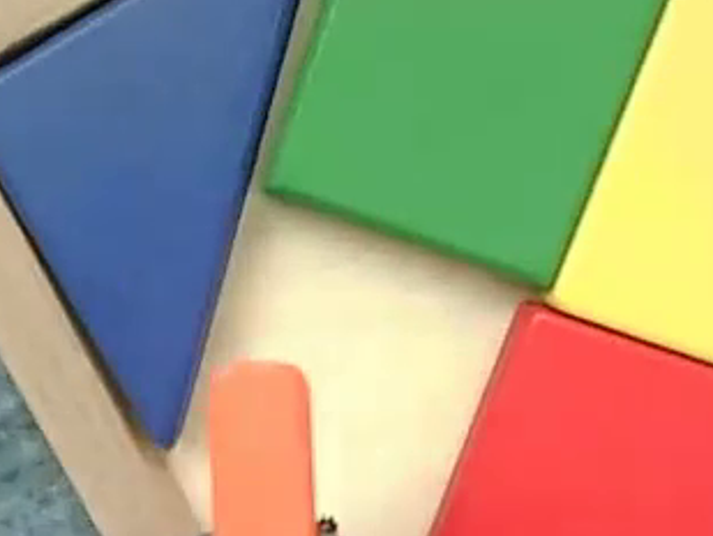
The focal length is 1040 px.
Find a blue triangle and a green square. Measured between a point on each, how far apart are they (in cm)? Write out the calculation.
Blue triangle: pixel (121, 132), depth ≈ 12.0 cm
Green square: pixel (478, 42), depth ≈ 11.4 cm
Offset in the image plane ≈ 4.1 cm
Depth offset = 12.0 - 11.4 = 0.6 cm
Straight-line distance = sqrt(offset in the image plane^2 + depth offset^2) = sqrt(4.1^2 + 0.6^2) = 4.1 cm
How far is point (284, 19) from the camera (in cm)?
11.6
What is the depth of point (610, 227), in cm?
11.9
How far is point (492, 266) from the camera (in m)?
0.12
